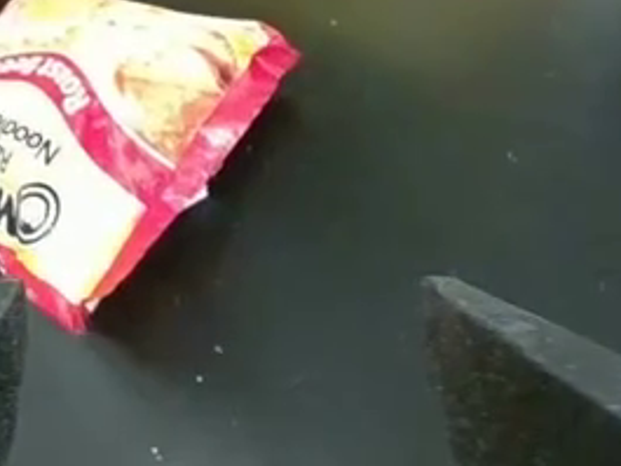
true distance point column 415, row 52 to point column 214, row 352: 11 cm.
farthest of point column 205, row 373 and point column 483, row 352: Point column 205, row 373.
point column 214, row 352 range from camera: 23 cm.
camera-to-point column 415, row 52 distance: 25 cm.
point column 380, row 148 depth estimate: 24 cm.
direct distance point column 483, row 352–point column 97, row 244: 15 cm.
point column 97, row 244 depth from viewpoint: 22 cm.
